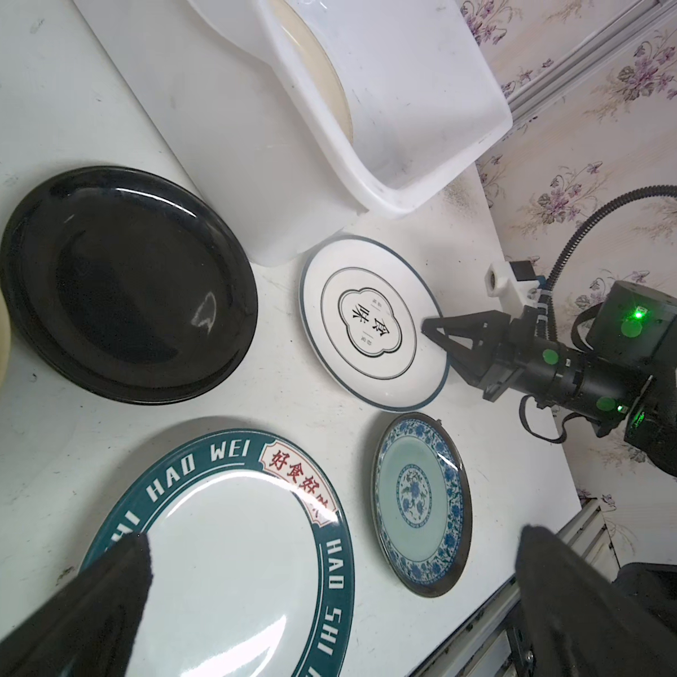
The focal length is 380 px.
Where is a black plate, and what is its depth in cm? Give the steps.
Location: (124, 266)
Edge pixels: (49, 363), (207, 205)
Span in pixels = √((207 - 49)² + (363 - 205)²) = 223 px
Real span ≈ 14.4 cm
Depth = focal length · real span / span in pixels = 380 · 14.4 / 223 = 24.5 cm
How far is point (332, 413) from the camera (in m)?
0.337
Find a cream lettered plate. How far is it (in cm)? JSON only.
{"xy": [237, 511], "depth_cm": 25.5}
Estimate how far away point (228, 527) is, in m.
0.248
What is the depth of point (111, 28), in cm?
26.3
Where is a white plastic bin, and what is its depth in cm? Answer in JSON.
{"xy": [211, 62], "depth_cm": 23.0}
